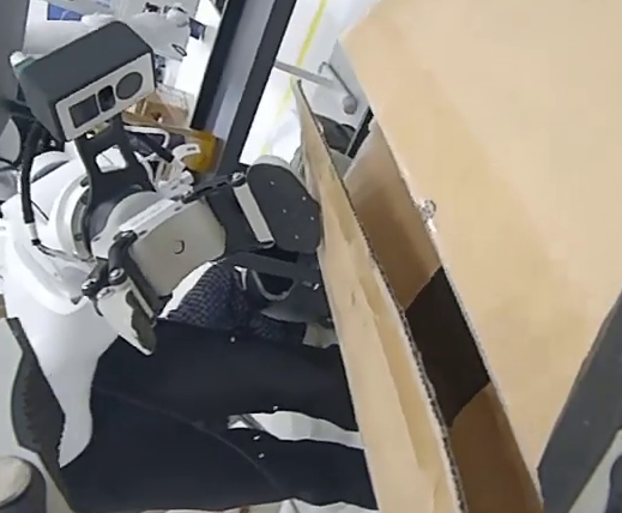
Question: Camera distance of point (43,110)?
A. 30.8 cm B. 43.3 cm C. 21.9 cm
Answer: A

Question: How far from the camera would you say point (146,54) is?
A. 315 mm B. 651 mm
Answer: A

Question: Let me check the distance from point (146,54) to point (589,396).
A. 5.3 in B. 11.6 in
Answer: B

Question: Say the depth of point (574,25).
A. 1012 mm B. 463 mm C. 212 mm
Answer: C

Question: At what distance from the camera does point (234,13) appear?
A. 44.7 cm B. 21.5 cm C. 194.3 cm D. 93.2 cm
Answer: D

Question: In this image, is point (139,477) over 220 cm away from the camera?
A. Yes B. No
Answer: B

